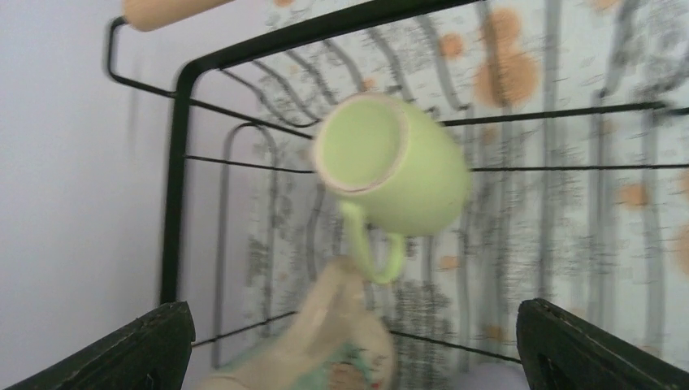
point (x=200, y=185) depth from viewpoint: 34.3 cm.
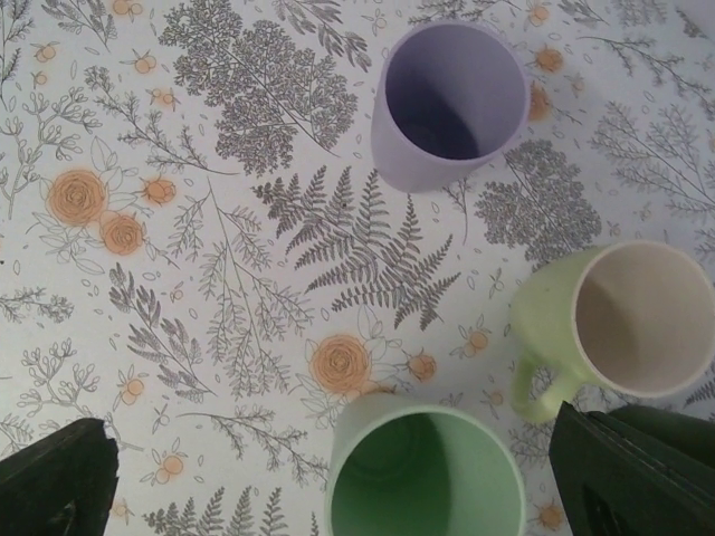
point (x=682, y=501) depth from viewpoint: 6.7 cm.
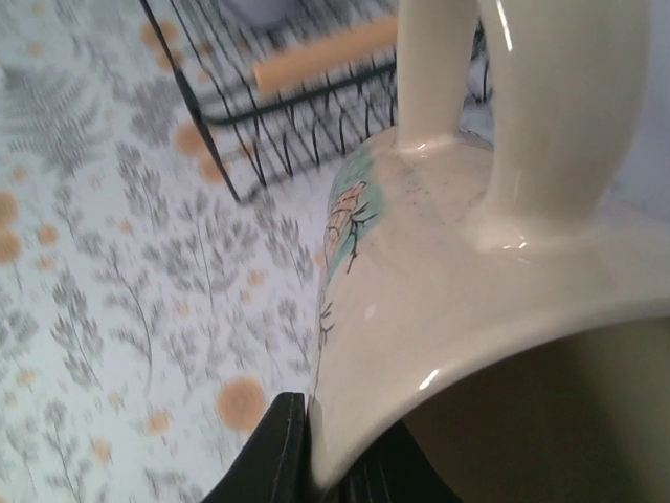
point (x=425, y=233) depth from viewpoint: 8.4 cm.
